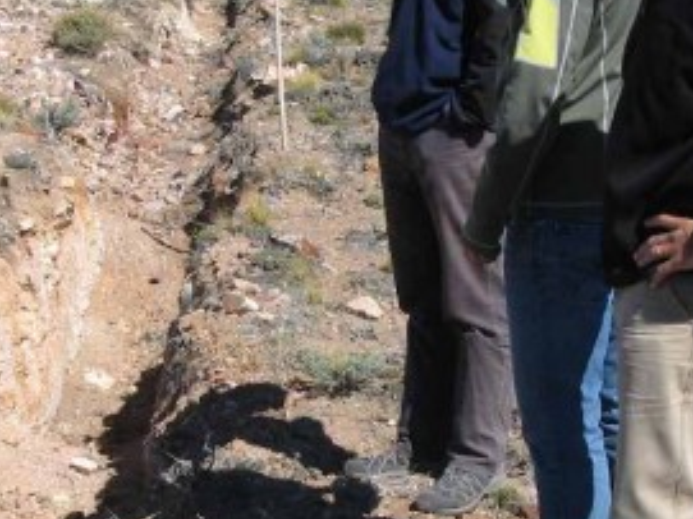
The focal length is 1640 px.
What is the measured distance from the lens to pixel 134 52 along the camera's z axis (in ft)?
52.7

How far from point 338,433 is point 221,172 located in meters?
5.73

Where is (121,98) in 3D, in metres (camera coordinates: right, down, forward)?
(-1.95, -1.39, 14.53)

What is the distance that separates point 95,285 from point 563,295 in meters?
7.78

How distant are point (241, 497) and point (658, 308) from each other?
2.87m

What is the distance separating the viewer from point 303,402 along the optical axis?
729 centimetres

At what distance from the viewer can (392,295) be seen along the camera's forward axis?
924 cm

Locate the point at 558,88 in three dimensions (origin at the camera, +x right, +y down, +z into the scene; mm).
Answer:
(485, -390, 3744)

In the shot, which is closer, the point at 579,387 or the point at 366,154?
the point at 579,387

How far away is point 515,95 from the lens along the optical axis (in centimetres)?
374

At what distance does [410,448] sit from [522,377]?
194 centimetres

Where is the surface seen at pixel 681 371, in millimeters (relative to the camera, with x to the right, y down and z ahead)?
(681, 228, 3289)

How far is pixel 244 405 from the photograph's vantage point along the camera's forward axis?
716 centimetres

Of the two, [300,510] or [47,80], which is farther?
[47,80]

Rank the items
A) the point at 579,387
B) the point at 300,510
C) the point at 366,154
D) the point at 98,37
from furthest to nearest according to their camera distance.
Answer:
the point at 98,37, the point at 366,154, the point at 300,510, the point at 579,387

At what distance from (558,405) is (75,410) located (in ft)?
19.8

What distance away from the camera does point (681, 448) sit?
3.28 meters

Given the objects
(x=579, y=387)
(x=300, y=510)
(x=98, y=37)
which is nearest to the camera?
(x=579, y=387)

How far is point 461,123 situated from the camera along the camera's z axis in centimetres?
503

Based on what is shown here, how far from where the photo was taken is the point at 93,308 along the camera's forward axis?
11.2 m

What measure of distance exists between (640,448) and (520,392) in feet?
2.60

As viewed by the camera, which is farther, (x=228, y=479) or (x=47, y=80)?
(x=47, y=80)

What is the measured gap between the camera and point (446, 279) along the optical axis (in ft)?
17.0
